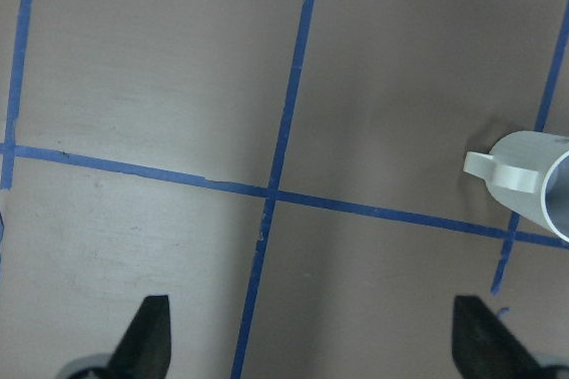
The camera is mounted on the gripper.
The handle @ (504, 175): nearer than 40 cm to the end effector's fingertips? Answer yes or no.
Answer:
Yes.
